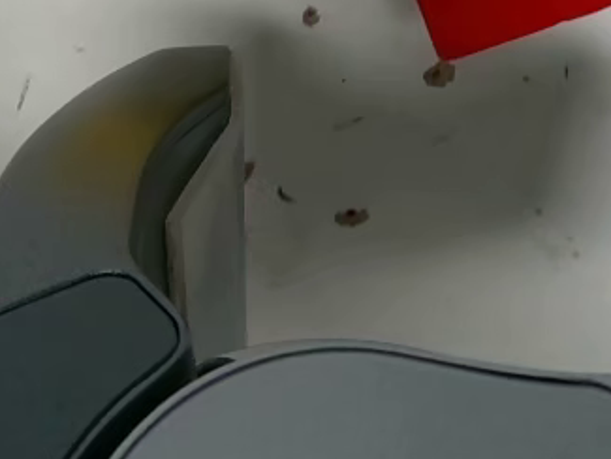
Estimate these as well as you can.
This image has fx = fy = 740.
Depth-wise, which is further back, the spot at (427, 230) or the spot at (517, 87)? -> spot at (427, 230)
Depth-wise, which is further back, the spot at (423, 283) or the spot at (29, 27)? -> spot at (423, 283)
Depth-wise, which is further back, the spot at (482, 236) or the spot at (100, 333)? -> spot at (482, 236)
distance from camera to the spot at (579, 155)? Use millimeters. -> 210
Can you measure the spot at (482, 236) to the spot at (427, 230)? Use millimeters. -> 16
